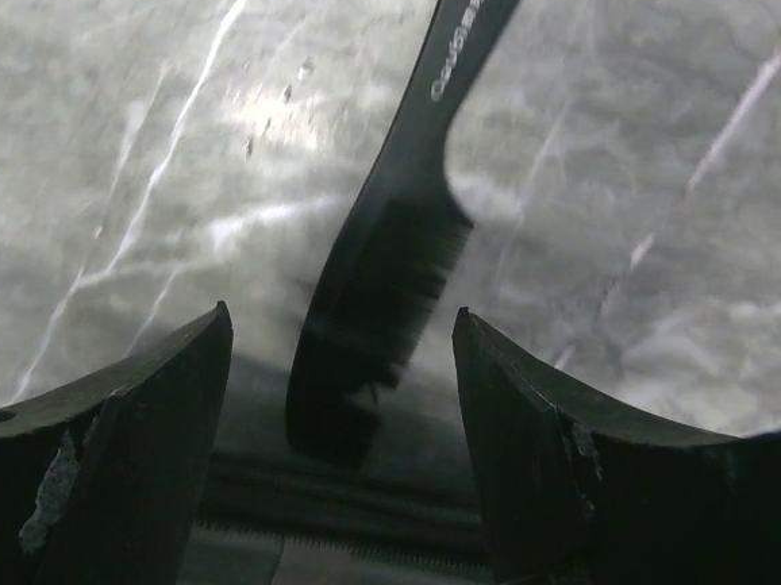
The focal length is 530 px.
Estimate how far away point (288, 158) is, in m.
0.152
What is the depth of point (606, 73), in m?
0.124
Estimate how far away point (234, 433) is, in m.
0.206
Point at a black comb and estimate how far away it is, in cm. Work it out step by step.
Pixel: (400, 241)
Edges: (371, 171), (461, 208)
Size in pixels = sqrt((461 - 371)^2 + (208 - 171)^2) = 97 px
True size: about 2.7 cm
Distance = focal length * true size / size in pixels = 530 * 2.7 / 97 = 14.8 cm
